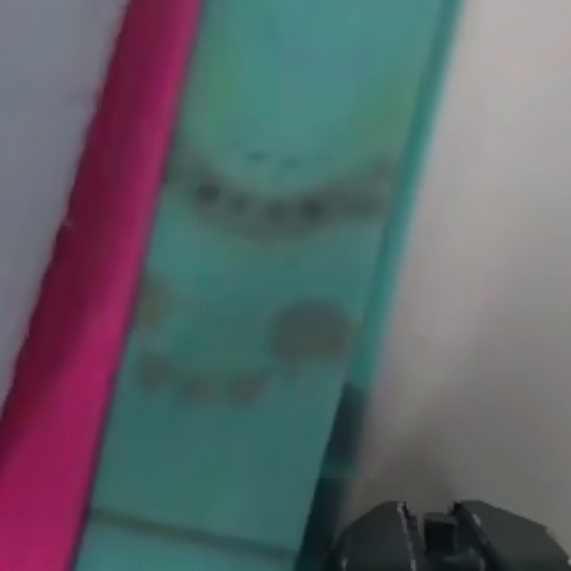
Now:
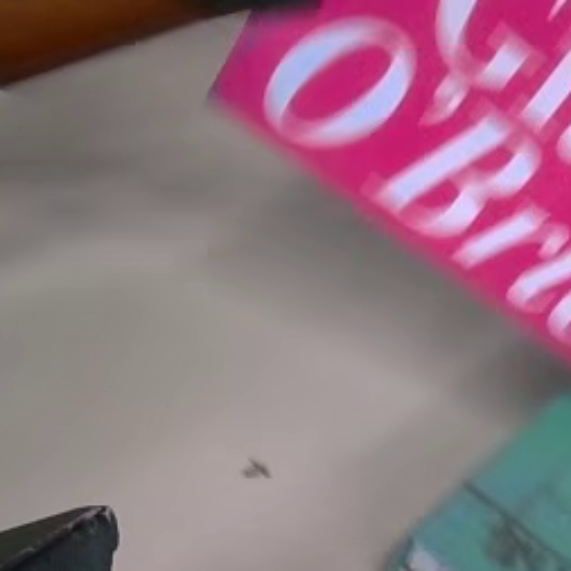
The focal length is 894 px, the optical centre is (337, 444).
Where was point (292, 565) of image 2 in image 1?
out of view
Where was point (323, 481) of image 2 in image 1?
out of view
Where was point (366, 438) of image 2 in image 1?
out of view
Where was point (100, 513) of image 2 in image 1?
on the gripper
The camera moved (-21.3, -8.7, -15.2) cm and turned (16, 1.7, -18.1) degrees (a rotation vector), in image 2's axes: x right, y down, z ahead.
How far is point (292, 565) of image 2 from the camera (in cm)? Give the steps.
Match in image 1: out of view, so can't triangulate
Depth ≈ 25.6 cm
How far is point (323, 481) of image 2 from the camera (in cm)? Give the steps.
Match in image 1: out of view, so can't triangulate
Depth ≈ 27.8 cm
